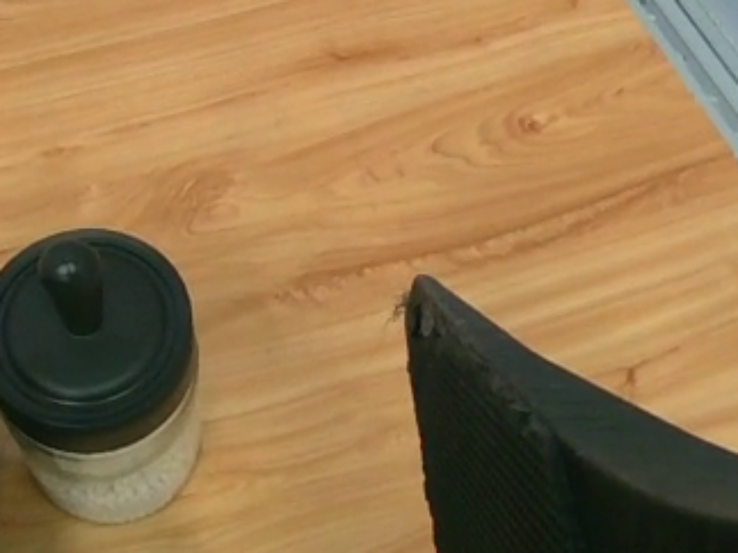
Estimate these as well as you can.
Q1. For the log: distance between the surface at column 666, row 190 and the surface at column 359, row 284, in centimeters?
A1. Close to 14.8 centimeters.

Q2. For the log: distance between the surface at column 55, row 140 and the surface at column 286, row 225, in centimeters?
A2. Close to 11.1 centimeters.

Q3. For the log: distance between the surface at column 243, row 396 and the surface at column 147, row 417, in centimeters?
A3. Close to 10.9 centimeters.

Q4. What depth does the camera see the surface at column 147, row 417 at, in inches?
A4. Around 10.9 inches.

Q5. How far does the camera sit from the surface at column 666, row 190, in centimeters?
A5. Its depth is about 45.9 centimeters.

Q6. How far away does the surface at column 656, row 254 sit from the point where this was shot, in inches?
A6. Estimated at 17.5 inches.

